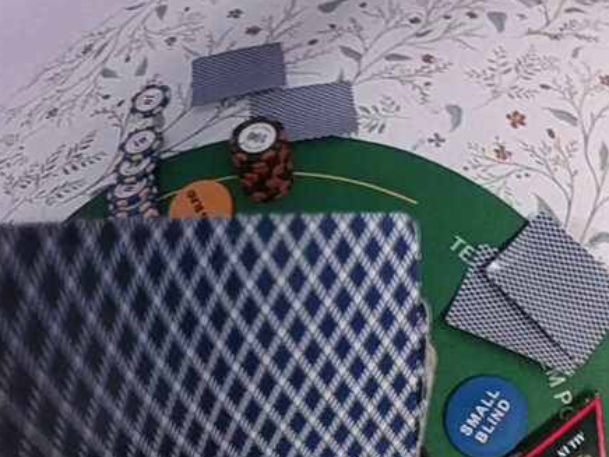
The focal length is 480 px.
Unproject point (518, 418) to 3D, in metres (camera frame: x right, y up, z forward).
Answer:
(0.121, -0.108, 0.237)

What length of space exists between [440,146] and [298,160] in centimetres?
10.5

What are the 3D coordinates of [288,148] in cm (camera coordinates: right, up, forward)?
(-1.2, 5.9, 35.2)

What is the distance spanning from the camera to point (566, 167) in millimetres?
309

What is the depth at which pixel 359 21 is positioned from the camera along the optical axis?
16.13 inches

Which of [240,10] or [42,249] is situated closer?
[42,249]

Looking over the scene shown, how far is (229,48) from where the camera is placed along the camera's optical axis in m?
0.421

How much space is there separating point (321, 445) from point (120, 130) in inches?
15.55

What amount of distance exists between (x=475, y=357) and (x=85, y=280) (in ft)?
0.857

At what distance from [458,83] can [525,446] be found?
27.2 centimetres

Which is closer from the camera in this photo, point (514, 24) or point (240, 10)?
point (514, 24)

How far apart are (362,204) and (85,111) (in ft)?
0.934

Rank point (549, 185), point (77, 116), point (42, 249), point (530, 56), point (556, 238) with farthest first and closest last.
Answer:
1. point (77, 116)
2. point (530, 56)
3. point (549, 185)
4. point (556, 238)
5. point (42, 249)

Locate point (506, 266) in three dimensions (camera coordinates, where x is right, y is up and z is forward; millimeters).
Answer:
(125, -24, 276)

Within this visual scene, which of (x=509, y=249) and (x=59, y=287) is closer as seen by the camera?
(x=59, y=287)

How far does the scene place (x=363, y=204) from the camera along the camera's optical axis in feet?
1.052

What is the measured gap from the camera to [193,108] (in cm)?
39.1

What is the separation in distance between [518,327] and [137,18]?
48.0 centimetres

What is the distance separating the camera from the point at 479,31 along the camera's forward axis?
0.383 meters

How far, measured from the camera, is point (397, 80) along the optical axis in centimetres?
36.9

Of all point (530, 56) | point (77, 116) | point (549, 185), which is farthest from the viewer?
point (77, 116)

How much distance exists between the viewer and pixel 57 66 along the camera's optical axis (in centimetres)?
46.4

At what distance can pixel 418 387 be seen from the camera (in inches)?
2.40
